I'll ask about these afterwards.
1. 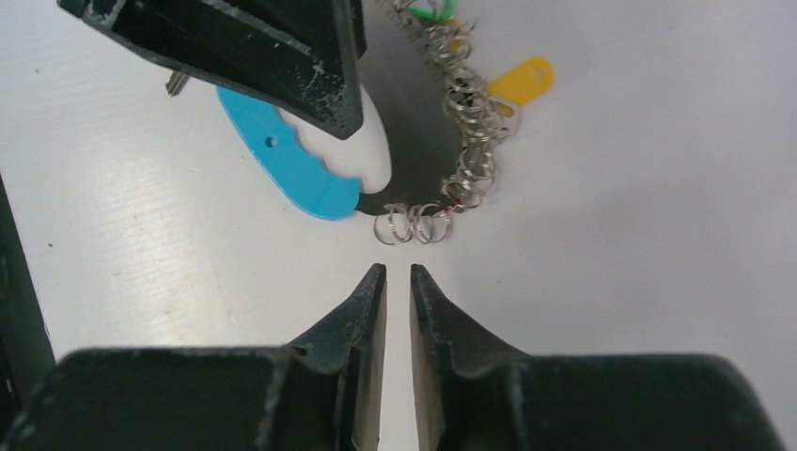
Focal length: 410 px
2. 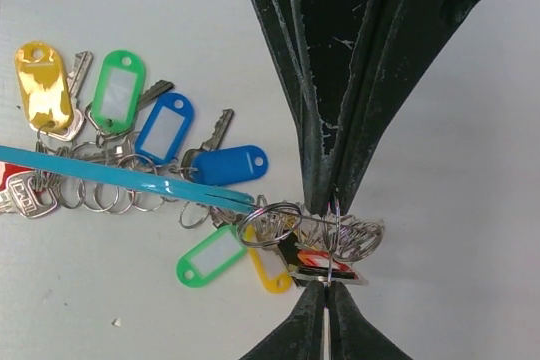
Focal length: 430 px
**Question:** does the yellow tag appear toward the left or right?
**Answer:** left

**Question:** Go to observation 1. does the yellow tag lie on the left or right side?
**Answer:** right

